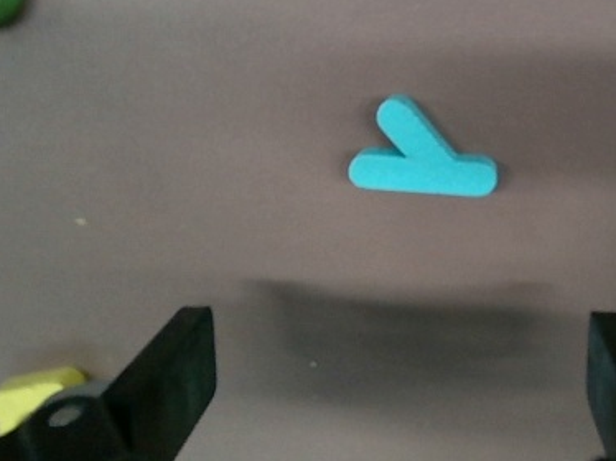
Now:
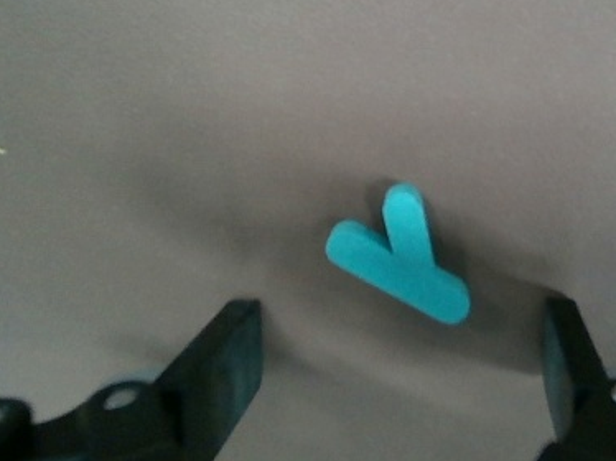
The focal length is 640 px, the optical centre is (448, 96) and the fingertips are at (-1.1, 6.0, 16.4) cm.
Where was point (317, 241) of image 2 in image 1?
[341, 175]
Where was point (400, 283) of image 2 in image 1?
[427, 180]
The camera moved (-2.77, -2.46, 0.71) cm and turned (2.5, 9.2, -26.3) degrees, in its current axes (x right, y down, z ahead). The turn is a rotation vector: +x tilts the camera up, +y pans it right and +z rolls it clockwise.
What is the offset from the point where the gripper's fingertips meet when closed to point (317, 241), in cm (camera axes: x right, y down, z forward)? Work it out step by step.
Match in image 1: (341, 175)
Lens distortion: small
Corrected for the turn = (341, 175) rotated by (-2.5, -9.2, 26.3) degrees = (202, 124)
Disparity in y = 124 - 241 = -117 px
Pixels from centre = 124 - 96 = 28 px
Depth = (focal length · move down - pixels from centre · move ahead) / disparity = (640 · (-2.46) - 28 · 0.71) / (-117) = (-1574.4 - 19.88) / (-117) = -1594.28 / (-117) = 13.6 cm
Right of the camera = (x - centre x) · depth / focal length = (317 - 448) · 13.6 / 640 = -2.8 cm
Down from the camera = (y - centre y) · depth / focal length = (241 - 96) · 13.6 / 640 = 3.1 cm
From the fingertips = (right, down, depth) - fingertips = (-2.8, 3.1, 13.6) - (-1.1, 6.0, 16.4) = (-1.7, -2.9, -2.8) cm
Between the fingers? no
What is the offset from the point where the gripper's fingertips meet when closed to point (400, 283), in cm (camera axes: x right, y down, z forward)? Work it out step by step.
Match in image 1: (427, 180)
Lens distortion: small
Corrected for the turn = (427, 180) rotated by (-2.5, -9.2, 26.3) degrees = (283, 168)
Disparity in x = 283 - 400 = -117 px
Pixels from centre = 283 - 448 = -165 px
Depth = (focal length · move right - pixels from centre · move ahead) / disparity = (640 · (-2.77) - (-165) · 0.71) / (-117) = (-1772.8 - (-117.15)) / (-117) = -1655.65 / (-117) = 14.2 cm
Right of the camera = (x - centre x) · depth / focal length = (400 - 448) · 14.2 / 640 = -1.1 cm
Down from the camera = (y - centre y) · depth / focal length = (283 - 96) · 14.2 / 640 = 4.1 cm
From the fingertips = (right, down, depth) - fingertips = (-1.1, 4.1, 14.2) - (-1.1, 6.0, 16.4) = (0.0, -1.9, -2.2) cm
Between the fingers? no
